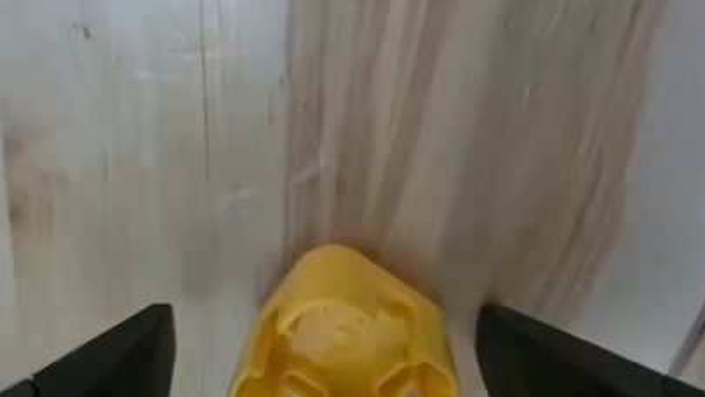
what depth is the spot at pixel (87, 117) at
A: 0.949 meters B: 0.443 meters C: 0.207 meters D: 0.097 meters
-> D: 0.097 meters
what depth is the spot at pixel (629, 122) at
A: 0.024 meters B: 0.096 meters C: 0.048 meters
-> B: 0.096 meters
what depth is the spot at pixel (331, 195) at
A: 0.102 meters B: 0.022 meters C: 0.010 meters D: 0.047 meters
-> A: 0.102 meters
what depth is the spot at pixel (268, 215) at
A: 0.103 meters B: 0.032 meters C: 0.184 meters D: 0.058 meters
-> A: 0.103 meters
